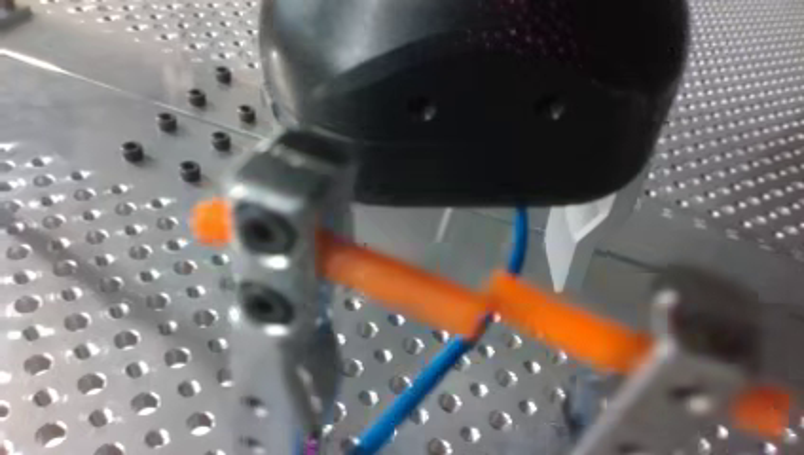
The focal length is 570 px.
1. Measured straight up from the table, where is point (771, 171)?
Point (771, 171) is 0.0 cm above the table.
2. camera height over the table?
The camera is 19.0 cm above the table.
